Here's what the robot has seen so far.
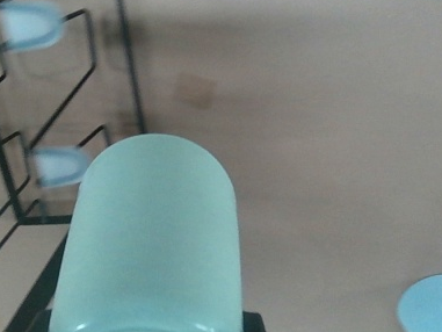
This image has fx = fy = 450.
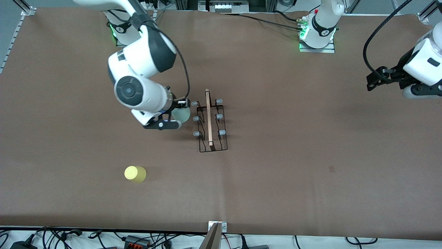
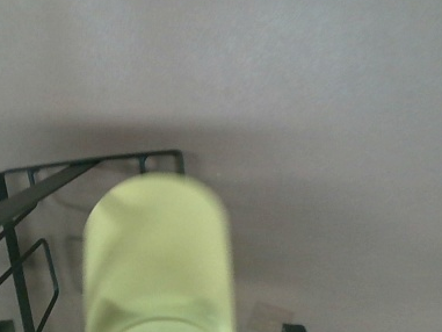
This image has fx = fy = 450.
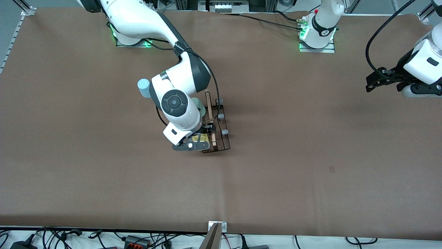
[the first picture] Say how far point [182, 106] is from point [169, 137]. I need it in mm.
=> My estimate is 173 mm.
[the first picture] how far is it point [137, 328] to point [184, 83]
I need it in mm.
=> Looks like 256 mm.
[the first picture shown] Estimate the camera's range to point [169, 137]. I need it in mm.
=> 187 mm from the camera.
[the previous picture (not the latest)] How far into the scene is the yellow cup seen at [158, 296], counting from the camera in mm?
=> The depth is 164 mm.
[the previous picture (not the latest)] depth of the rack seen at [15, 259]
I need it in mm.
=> I'd estimate 310 mm.
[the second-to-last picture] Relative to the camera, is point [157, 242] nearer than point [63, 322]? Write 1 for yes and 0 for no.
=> 1
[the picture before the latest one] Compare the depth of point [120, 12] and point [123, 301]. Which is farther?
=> Point [120, 12] lies farther out.
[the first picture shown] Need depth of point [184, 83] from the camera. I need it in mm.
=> Estimated at 348 mm.
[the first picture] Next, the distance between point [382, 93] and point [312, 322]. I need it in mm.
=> Approximately 229 mm.
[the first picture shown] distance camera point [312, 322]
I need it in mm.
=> Roughly 442 mm from the viewpoint.
